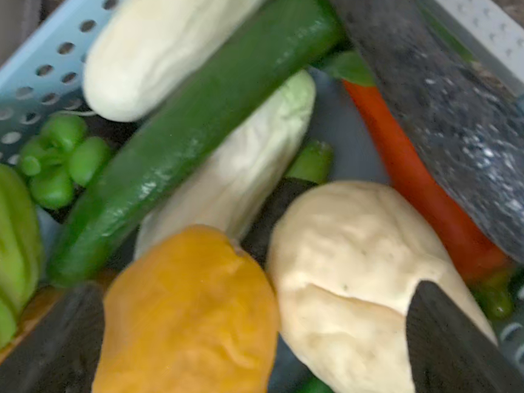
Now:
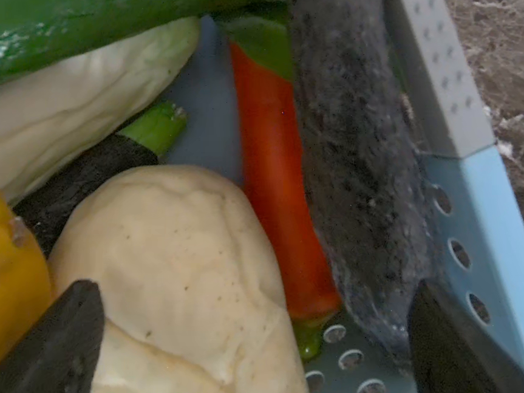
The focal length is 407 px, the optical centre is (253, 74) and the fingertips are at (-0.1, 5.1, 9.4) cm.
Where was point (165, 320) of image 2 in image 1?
[355, 277]
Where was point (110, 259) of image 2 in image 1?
[305, 249]
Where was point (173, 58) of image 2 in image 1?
[301, 107]
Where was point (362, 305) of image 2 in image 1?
[508, 241]
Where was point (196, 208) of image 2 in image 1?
[357, 200]
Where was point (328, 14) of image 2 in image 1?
[372, 33]
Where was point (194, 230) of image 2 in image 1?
[359, 214]
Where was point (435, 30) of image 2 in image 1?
[466, 2]
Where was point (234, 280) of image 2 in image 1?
[398, 242]
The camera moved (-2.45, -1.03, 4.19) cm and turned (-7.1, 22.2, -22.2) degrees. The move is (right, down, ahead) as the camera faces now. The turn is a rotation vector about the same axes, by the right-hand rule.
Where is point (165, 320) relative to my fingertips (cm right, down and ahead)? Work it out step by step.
In image 1: (355, 277)
Lens distortion: small
Without the rotation = (355, 277) rotated by (7.1, -22.2, 22.2) degrees = (126, 213)
Disparity in y = 213 − 320 = -107 px
Pixels from centre = 213 − 74 = 139 px
Depth = (focal length × move down − pixels from centre × move ahead) ÷ disparity = (407 × (-1.03) − 139 × 4.19) ÷ (-107) = (-419.21 − 582.41) ÷ (-107) = -1001.62 ÷ (-107) = 9.4 cm
Right of the camera ≈ -2.0 cm
Down from the camera ≈ 5.3 cm
Offset = (right, down, depth) − fingertips = (-2.0, 5.3, 9.4) − (-0.1, 5.1, 9.4) = (-1.9, 0.2, 0.0) cm
Would the fingertips close on that exact spot? yes
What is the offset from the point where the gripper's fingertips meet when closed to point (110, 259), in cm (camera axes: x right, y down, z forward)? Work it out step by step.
In image 1: (305, 249)
Lens distortion: small
Without the rotation = (305, 249) rotated by (7.1, -22.2, 22.2) degrees = (87, 176)
Disparity in y = 176 − 259 = -83 px
Pixels from centre = 176 − 74 = 102 px
Depth = (focal length × move down − pixels from centre × move ahead) ÷ disparity = (407 × (-1.03) − 102 × 4.19) ÷ (-83) = (-419.21 − 427.38) ÷ (-83) = -846.59 ÷ (-83) = 10.2 cm
Right of the camera ≈ -3.6 cm
Down from the camera ≈ 4.3 cm
Offset = (right, down, depth) − fingertips = (-3.6, 4.3, 10.2) − (-0.1, 5.1, 9.4) = (-3.5, -0.8, 0.8) cm
Would the fingertips close on that exact spot? maybe
